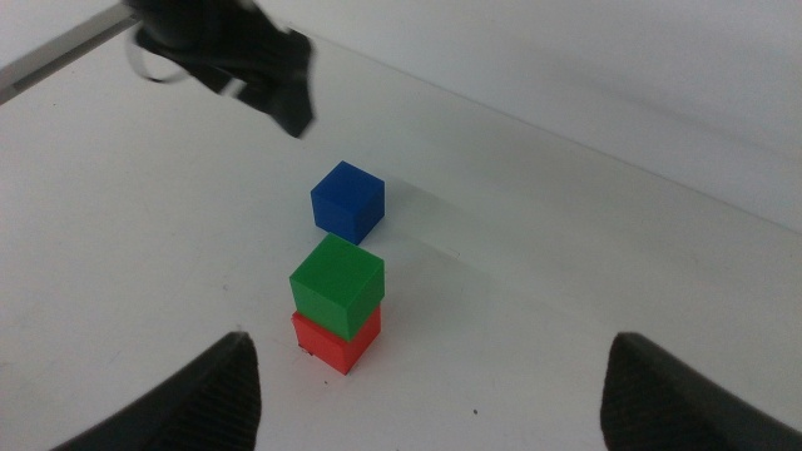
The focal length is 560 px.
Can the hand, opened 0.035 metres, get around the green cube at <338, 277>?
=> No
Who's farther from the camera here, the blue cube at <348, 192> or the green cube at <338, 277>? Use a full sentence.
=> In terms of distance to the camera, between the blue cube at <348, 192> and the green cube at <338, 277> the larger belongs to the blue cube.
